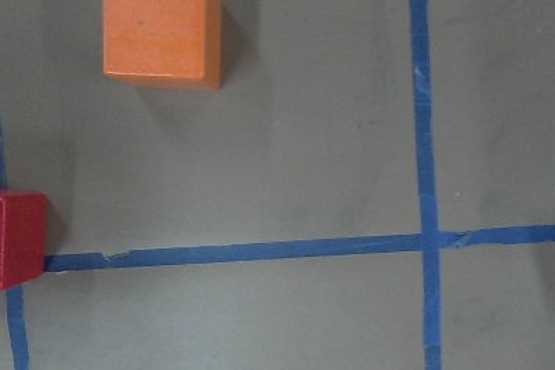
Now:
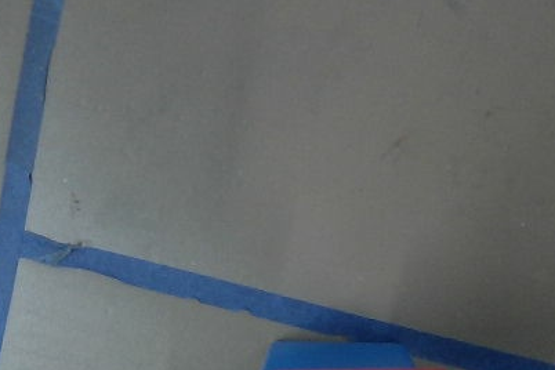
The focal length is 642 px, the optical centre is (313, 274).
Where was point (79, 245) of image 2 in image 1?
[474, 230]
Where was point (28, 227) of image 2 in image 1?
[440, 229]
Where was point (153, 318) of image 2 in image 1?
[528, 259]
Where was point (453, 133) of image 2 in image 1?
out of view
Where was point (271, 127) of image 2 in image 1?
out of view
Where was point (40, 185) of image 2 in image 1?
[442, 202]
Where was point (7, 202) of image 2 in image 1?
[425, 218]
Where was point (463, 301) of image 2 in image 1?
out of view
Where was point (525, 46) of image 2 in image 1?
out of view
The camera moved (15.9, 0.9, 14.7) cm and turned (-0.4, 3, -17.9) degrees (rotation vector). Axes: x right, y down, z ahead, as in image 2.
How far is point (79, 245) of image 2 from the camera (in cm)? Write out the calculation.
In image 1: (474, 230)
Lens distortion: small
Without the rotation = (474, 230) rotated by (0.4, -3, 17.9) degrees = (446, 272)
Disparity in x = 446 - 79 = 367 px
Pixels from centre = 446 - 313 = 133 px
Depth = (focal length * move right - pixels from centre * move ahead) / disparity = (642 * 15.9 - 133 * 14.7) / 367 = (10207.8 - 1955.1) / 367 = 8252.7 / 367 = 22.5 cm
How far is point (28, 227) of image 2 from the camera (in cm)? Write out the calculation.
In image 1: (440, 229)
Lens distortion: small
Without the rotation = (440, 229) rotated by (0.4, -3, 17.9) degrees = (414, 261)
Disparity in x = 414 - 28 = 386 px
Pixels from centre = 414 - 313 = 101 px
Depth = (focal length * move right - pixels from centre * move ahead) / disparity = (642 * 15.9 - 101 * 14.7) / 386 = (10207.8 - 1484.7) / 386 = 8723.1 / 386 = 22.6 cm
